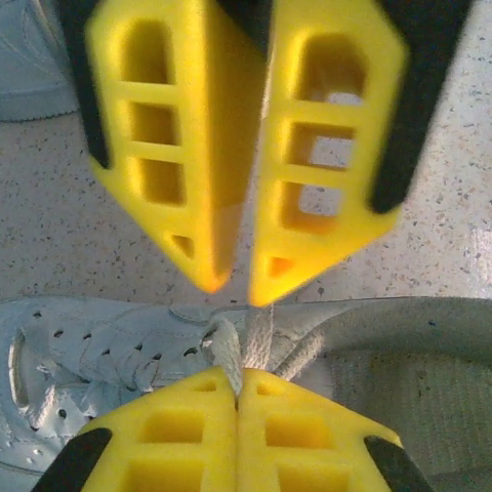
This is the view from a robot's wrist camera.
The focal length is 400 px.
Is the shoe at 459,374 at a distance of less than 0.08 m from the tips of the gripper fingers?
Nope
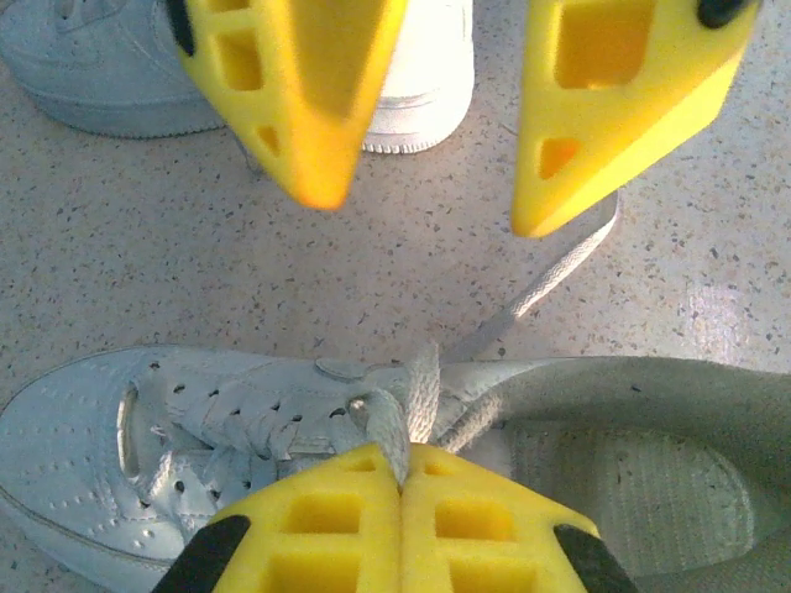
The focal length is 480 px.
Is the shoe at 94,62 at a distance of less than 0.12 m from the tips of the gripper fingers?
Nope
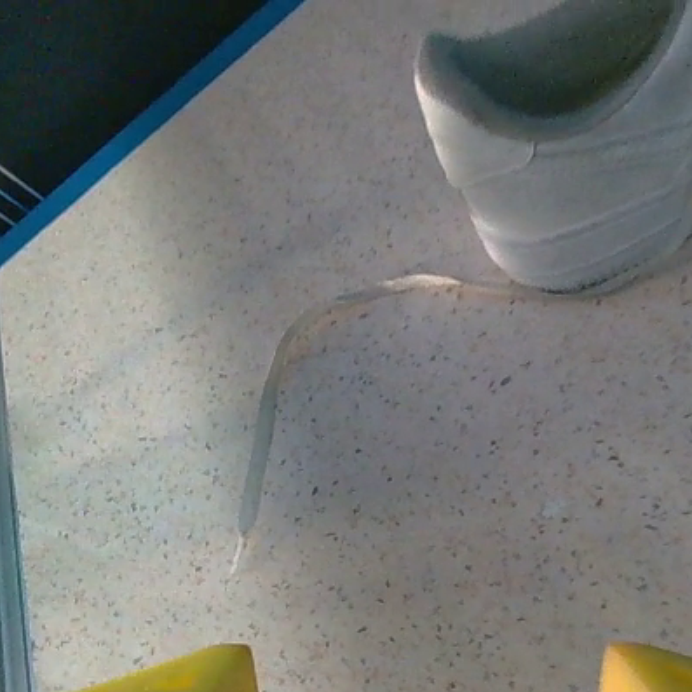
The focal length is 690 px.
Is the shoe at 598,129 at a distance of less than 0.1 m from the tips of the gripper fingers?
Nope
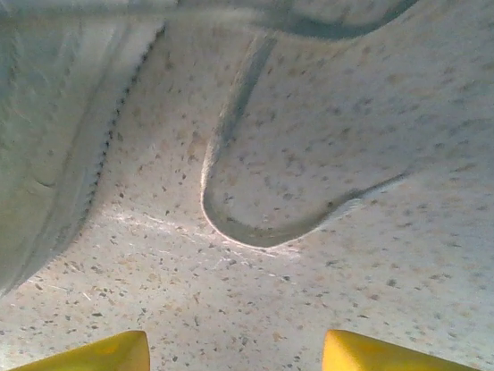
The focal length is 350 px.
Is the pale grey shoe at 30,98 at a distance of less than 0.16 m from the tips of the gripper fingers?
Yep
